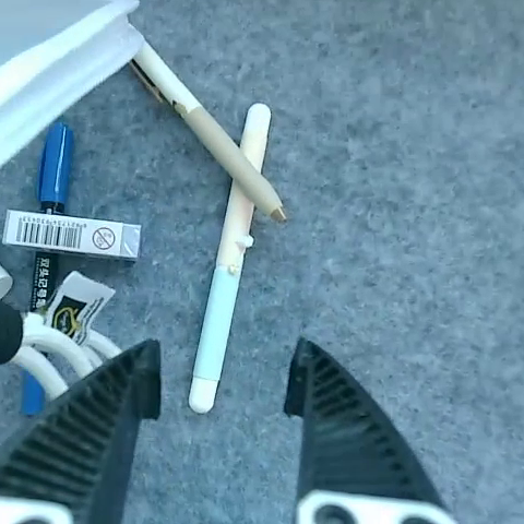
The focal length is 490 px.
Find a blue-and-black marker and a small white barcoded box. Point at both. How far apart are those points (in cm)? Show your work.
Blue-and-black marker: at (56, 166), depth ~ 24.1 cm
Small white barcoded box: at (71, 235), depth ~ 22.1 cm
Gap across the image ~ 3.7 cm
Depth gap = 24.1 - 22.1 = 2.0 cm
Total distance = sqrt(gap across the image**2 + depth gap**2) = sqrt(3.7**2 + 2.0**2) = 4.2 cm
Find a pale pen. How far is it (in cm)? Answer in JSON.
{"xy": [227, 262], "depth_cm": 22.4}
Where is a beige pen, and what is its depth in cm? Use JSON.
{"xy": [205, 132], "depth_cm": 22.4}
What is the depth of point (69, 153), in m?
0.245
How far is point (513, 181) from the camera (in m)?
0.216
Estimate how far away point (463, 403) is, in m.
0.205
